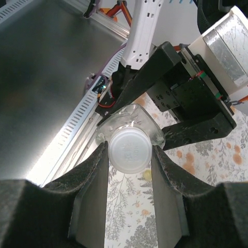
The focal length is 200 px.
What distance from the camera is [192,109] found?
21.0 cm

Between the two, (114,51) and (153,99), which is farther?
(114,51)

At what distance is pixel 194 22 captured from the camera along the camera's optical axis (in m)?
0.690

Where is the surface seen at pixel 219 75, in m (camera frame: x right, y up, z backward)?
(0.085, 0.043, -0.176)

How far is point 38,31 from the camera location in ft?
2.203

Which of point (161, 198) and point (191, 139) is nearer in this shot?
point (161, 198)

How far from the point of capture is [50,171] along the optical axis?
50.0cm

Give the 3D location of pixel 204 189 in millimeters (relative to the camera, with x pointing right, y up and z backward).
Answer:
(28, -23, -70)

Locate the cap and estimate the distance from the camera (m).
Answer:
[130, 150], 0.144 m

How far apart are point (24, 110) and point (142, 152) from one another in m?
0.489

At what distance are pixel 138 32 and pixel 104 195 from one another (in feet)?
1.454

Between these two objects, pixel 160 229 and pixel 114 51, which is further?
pixel 114 51

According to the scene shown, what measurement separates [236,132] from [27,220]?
0.849 metres

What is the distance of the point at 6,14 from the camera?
0.660 m

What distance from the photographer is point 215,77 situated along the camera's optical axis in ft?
0.590

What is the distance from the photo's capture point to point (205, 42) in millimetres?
132

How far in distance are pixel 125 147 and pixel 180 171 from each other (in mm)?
56

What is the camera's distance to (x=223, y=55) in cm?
12.9
